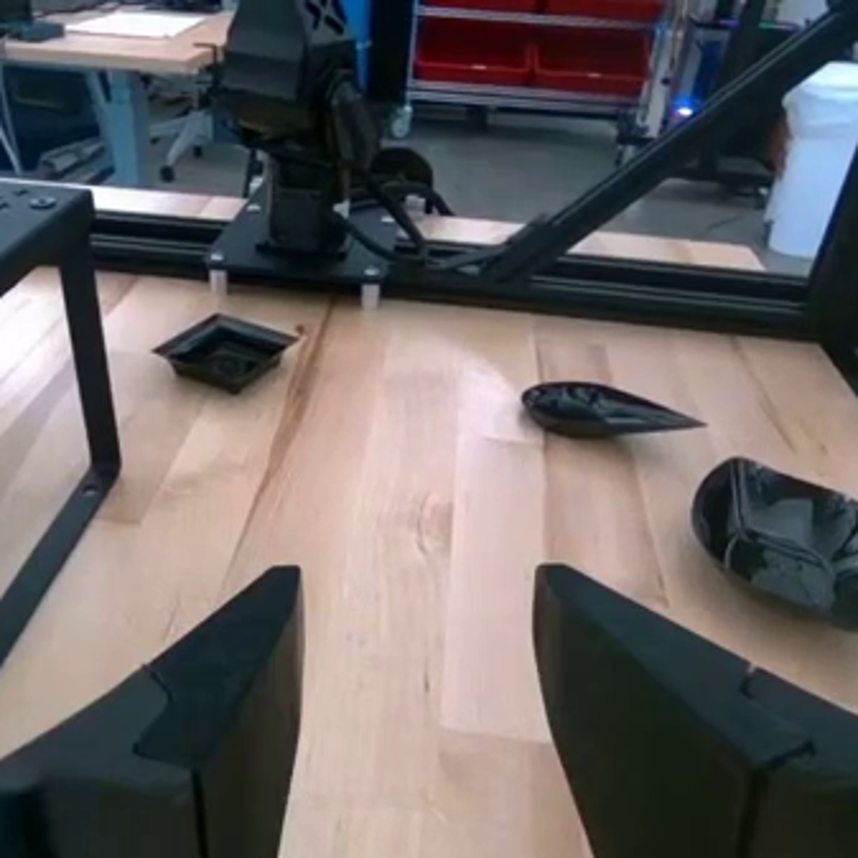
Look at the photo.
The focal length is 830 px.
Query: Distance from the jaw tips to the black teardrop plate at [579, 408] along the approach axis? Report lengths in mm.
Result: roughly 332 mm
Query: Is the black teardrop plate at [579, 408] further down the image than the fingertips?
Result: no
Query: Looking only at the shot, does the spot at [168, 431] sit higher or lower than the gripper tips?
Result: higher
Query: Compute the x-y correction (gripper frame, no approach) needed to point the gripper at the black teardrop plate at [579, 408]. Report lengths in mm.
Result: right by 112 mm; down by 67 mm
